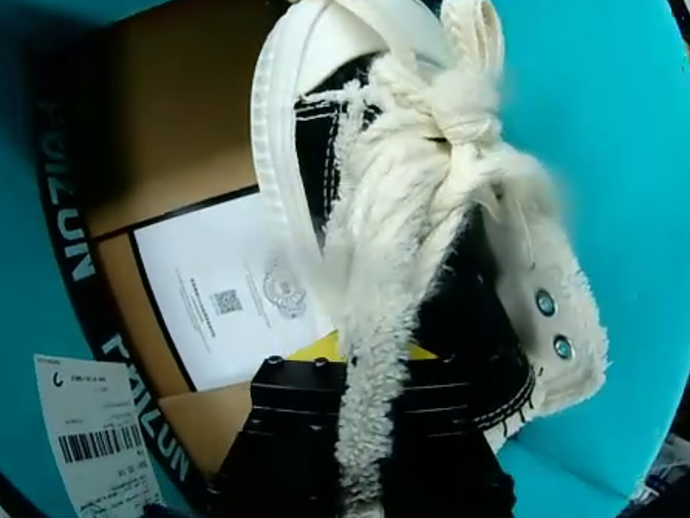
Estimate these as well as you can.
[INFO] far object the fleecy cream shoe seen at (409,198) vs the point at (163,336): the point at (163,336)
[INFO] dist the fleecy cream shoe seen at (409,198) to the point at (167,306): 0.17 m
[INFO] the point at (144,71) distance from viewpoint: 0.15 m
